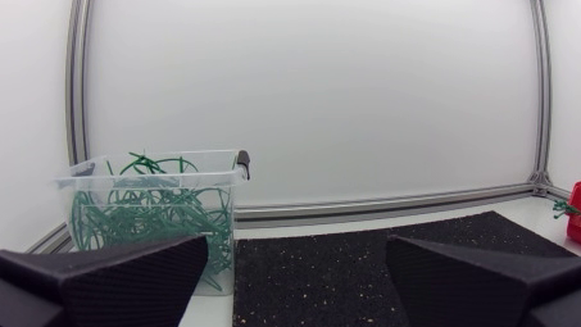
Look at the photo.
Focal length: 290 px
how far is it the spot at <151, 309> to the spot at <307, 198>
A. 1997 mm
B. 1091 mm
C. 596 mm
C. 596 mm
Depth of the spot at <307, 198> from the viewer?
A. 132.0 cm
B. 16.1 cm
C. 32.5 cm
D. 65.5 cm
D. 65.5 cm
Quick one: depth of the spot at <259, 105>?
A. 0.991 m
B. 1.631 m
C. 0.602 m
C. 0.602 m
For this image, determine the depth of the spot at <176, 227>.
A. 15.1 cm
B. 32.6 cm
B. 32.6 cm
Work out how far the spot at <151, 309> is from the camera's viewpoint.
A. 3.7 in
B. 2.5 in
B. 2.5 in
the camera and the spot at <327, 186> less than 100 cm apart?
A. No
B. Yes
B. Yes
